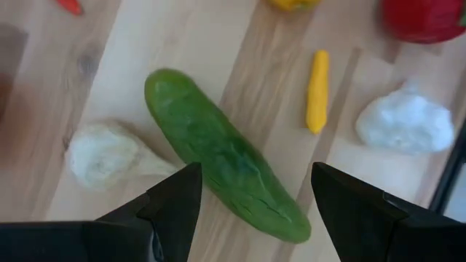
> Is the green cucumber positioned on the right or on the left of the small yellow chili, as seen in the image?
left
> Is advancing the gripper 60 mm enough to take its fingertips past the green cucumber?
Yes.
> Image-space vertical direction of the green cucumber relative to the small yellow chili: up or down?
down
